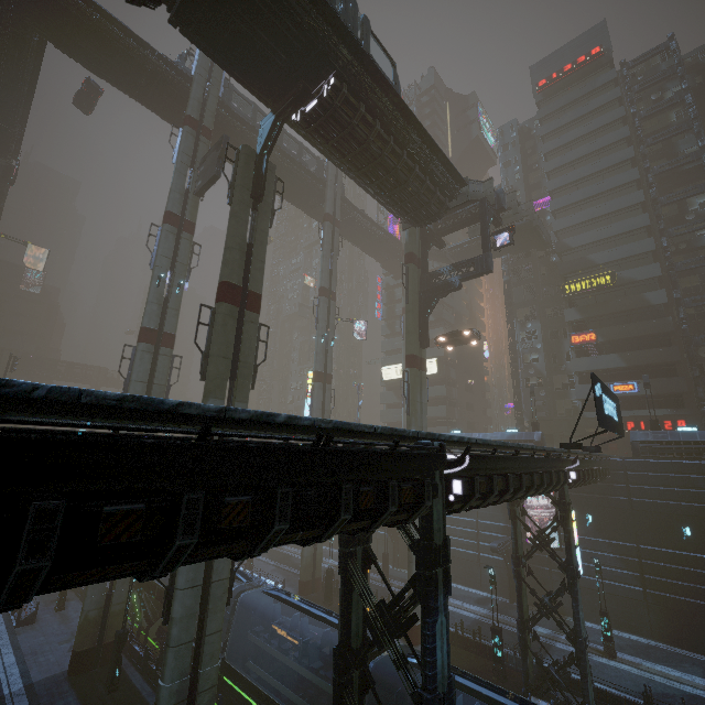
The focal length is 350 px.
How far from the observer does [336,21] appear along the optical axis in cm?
1556

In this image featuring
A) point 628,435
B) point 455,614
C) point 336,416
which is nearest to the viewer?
point 455,614

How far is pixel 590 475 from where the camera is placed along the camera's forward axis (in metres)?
22.1

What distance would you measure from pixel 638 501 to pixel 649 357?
53.3ft

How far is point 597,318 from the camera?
39188 millimetres

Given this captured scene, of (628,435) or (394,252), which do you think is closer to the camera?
(628,435)

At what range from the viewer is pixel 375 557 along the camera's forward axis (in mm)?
10273

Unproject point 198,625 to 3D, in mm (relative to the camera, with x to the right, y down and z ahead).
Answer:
(-5844, 10369, 13406)

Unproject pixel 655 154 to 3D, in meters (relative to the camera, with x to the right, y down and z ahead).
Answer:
(35.54, -23.16, 41.28)

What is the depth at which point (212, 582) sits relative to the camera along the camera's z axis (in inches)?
547

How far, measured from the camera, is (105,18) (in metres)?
26.1

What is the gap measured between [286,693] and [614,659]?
20910 mm

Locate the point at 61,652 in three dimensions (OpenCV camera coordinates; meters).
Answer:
(-16.83, 17.34, 20.36)

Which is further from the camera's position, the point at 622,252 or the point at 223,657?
the point at 622,252

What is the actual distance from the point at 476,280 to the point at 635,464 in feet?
154

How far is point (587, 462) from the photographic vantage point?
68.2ft

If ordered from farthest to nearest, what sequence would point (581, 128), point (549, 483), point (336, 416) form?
point (336, 416), point (581, 128), point (549, 483)

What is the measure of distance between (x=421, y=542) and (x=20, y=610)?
99.2 feet

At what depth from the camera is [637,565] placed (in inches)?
1001

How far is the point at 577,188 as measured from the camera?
43.8 m

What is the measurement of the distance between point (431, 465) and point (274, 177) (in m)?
18.2

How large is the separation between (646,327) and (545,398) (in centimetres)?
1213

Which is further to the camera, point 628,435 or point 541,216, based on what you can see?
point 541,216
